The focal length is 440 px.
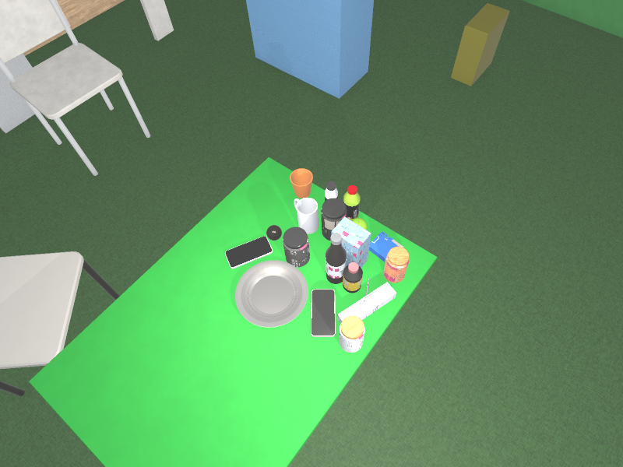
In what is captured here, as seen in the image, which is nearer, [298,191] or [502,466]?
[298,191]

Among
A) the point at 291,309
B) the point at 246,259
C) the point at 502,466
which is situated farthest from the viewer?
the point at 502,466

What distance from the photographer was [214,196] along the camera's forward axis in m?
2.422

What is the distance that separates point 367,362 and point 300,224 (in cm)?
79.2

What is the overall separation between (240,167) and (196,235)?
109.0cm

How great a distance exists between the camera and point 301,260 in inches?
54.43

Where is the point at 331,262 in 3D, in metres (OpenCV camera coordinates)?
(0.057, 0.084, 1.274)

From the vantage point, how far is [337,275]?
1.339 meters

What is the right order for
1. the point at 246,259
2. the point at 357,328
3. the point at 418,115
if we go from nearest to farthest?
1. the point at 357,328
2. the point at 246,259
3. the point at 418,115

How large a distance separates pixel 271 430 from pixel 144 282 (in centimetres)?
61.4

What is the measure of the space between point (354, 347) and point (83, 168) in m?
2.084

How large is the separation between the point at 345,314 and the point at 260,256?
0.344m

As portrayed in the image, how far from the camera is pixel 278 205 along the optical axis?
5.099ft

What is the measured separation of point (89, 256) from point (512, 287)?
6.809 ft

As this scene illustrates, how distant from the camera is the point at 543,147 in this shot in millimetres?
2513

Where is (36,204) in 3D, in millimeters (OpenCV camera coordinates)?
(-1515, -161, 2443)

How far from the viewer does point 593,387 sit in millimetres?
1822

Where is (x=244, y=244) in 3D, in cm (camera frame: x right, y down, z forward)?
(-22.0, 3.7, 146.6)

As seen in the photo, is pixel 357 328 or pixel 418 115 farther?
pixel 418 115

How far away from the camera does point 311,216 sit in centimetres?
140.6

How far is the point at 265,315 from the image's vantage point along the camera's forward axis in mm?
1333

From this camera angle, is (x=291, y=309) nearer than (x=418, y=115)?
Yes

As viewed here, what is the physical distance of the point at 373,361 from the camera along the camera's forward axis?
6.282 ft
